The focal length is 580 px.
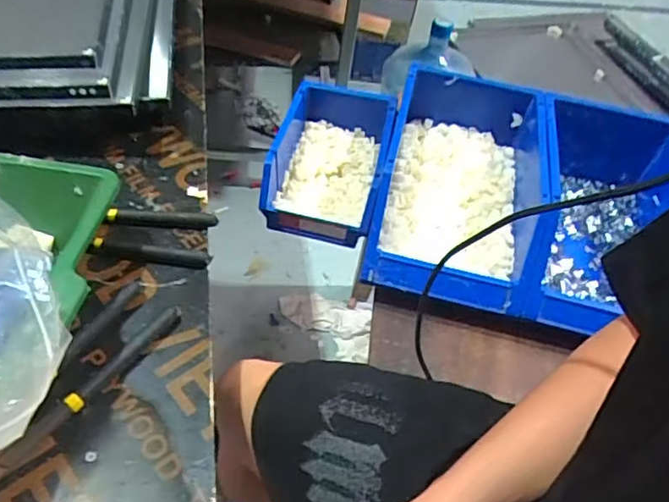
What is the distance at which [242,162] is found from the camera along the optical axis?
1602 mm

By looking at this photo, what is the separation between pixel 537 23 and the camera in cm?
232.2

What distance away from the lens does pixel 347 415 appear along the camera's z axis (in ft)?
1.777

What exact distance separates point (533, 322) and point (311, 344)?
2.406 ft

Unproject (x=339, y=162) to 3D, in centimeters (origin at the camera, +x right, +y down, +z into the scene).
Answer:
(0.7, -13.0, 85.4)

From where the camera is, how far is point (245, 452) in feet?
1.969

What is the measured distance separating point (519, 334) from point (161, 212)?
45.5cm

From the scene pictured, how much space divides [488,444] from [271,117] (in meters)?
1.602

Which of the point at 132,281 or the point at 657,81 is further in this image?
the point at 657,81

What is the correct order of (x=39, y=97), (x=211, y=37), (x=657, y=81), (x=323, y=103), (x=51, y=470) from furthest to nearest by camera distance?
1. (x=657, y=81)
2. (x=211, y=37)
3. (x=323, y=103)
4. (x=39, y=97)
5. (x=51, y=470)

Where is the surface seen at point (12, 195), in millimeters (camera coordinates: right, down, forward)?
(-321, -56, 567)

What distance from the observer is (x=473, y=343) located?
72.4 cm

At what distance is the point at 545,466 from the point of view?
0.435 metres

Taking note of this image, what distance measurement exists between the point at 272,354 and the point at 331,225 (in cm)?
71.6

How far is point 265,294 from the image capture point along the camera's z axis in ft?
4.774

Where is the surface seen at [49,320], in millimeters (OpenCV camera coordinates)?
(-175, 42, 350)

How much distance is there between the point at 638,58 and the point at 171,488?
7.520 ft

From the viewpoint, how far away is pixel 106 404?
496 mm

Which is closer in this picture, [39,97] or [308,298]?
[39,97]

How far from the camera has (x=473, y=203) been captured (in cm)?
82.7

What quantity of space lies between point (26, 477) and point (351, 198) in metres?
0.530

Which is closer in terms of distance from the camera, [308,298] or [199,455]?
[199,455]

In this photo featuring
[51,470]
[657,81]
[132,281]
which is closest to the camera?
[51,470]
